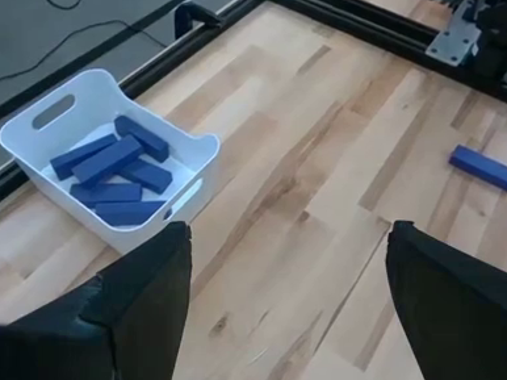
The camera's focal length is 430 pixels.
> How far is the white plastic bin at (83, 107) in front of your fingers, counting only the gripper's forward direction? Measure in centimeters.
38.7
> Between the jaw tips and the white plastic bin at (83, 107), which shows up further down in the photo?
the jaw tips
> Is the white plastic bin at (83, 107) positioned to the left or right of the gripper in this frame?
left
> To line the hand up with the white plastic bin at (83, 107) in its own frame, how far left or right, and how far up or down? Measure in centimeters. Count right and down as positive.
(-20.7, 4.8)
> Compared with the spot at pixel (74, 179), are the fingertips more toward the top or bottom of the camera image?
bottom
